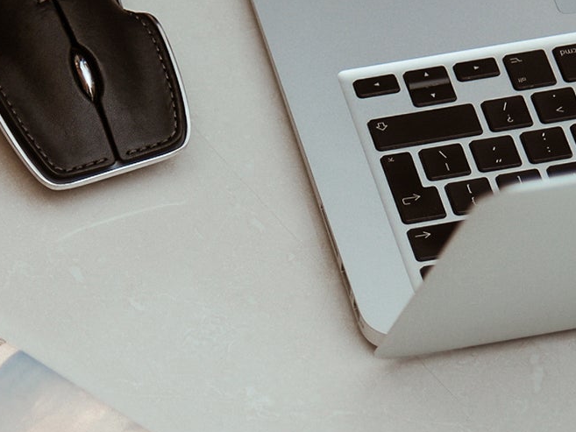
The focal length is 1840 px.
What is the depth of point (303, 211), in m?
0.69
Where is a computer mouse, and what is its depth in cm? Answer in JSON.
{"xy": [63, 56], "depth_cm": 69.1}
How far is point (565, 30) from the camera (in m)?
0.72
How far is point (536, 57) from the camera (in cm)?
70.5
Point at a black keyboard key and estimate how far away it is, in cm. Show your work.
Pixel: (423, 127)
Endpoints: (371, 135), (480, 119)
Size in pixels = √((480 − 371)² + (135 − 119)²) = 110 px
Real size ≈ 4.1 cm
Distance = focal length × real size ÷ size in pixels = 1840 × 4.1 ÷ 110 = 68.6 cm
